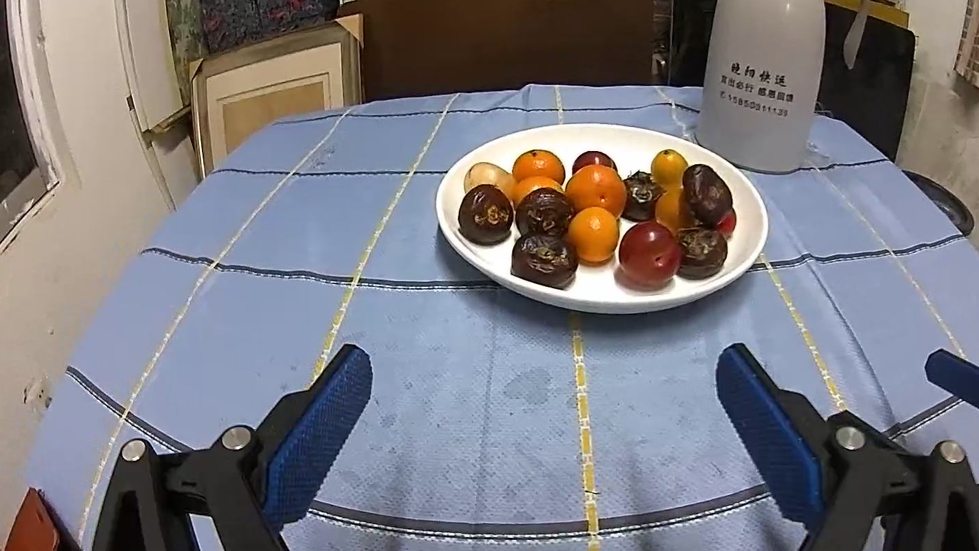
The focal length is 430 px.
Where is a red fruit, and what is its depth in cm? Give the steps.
Location: (650, 254)
Edges: (632, 281), (666, 227)
Span in pixels = √((666 − 632)² + (281 − 227)²) = 64 px
Real span ≈ 4.0 cm
Distance from the camera = focal length × real span ÷ span in pixels = 430 × 4.0 ÷ 64 = 26.9 cm
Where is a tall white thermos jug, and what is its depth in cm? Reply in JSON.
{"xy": [765, 58], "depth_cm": 36.3}
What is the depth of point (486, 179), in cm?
32.1
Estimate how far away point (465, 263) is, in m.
0.305
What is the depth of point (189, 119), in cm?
102.8
